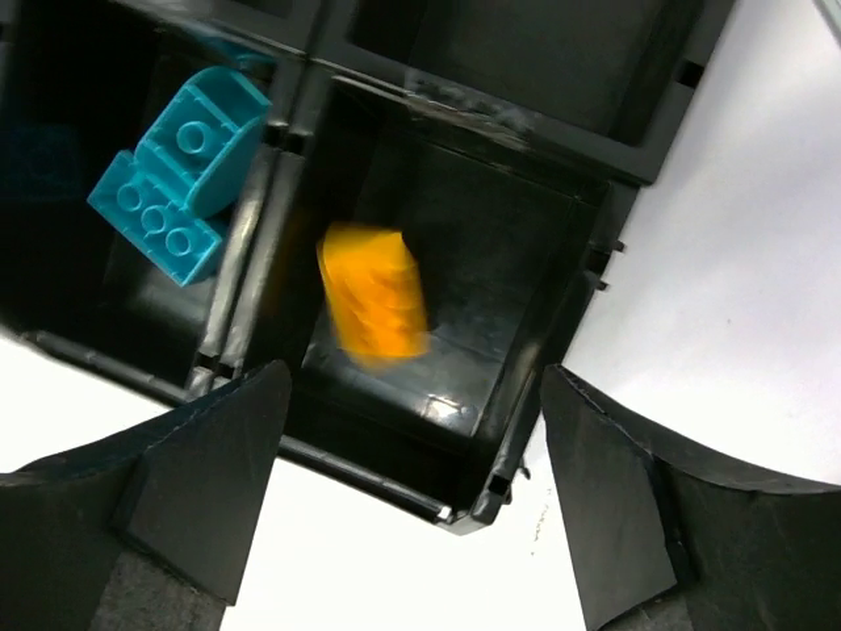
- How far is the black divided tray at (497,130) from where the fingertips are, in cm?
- About 8.3 cm straight-line.
